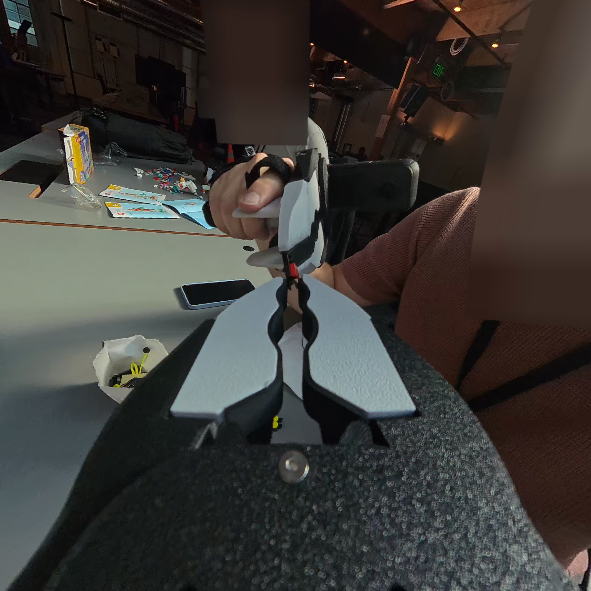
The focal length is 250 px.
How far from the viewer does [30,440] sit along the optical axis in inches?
9.61

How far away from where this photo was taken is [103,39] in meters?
4.38

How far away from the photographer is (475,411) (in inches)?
10.74

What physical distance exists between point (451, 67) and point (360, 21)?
183.4 cm

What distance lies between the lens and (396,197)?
229mm

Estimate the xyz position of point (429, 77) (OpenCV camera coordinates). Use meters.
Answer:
(2.544, -4.144, 4.705)

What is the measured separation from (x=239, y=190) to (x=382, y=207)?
0.446 feet

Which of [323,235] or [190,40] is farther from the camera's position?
[190,40]

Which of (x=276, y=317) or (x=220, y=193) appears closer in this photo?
(x=276, y=317)

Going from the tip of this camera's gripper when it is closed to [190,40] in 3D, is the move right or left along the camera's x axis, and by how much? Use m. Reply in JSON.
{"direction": "left", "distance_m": 1.985}

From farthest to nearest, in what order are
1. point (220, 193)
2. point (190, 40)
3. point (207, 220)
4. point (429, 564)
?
point (190, 40) > point (207, 220) > point (220, 193) > point (429, 564)

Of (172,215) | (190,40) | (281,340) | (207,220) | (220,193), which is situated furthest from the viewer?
(190,40)

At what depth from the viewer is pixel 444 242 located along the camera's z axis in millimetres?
331

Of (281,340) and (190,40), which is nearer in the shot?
(281,340)

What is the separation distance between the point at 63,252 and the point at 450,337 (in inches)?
27.65

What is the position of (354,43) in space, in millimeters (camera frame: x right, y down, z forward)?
(1043, -4482, 4411)

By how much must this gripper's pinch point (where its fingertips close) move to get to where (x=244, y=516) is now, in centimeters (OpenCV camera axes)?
(-0.8, 4.8, -10.1)

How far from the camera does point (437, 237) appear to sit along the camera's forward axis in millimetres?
342

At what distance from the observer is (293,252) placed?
5.73 inches

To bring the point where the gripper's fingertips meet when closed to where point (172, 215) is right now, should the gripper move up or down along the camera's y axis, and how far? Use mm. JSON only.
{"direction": "up", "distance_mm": 243}

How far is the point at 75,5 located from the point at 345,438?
289.85 inches

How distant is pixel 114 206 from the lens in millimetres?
732

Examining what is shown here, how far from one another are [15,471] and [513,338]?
49.3cm

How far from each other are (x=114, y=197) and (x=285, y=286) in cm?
93.2

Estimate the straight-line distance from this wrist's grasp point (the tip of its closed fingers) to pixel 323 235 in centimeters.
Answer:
10.0

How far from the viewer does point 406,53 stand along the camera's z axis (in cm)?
467.9

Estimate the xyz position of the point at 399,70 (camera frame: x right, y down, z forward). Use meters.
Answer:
(2.028, -4.371, 4.827)
